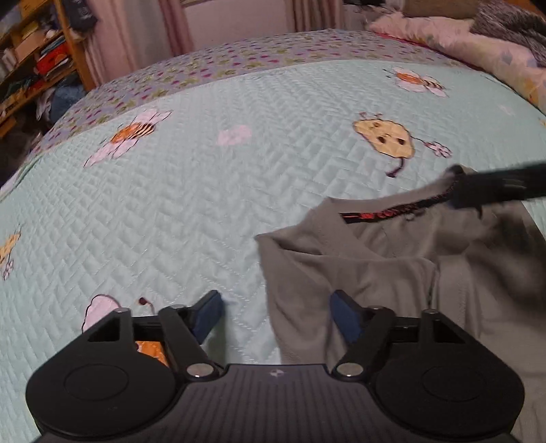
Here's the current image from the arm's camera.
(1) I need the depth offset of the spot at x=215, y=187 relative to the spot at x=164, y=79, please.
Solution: -0.391 meters
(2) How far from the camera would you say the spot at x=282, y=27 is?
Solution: 1.544 meters
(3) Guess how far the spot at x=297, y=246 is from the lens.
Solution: 0.166 meters
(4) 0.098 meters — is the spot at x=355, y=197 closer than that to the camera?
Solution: Nope
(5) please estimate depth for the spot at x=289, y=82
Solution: 0.409 meters
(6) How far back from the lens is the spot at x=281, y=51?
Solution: 0.647 meters
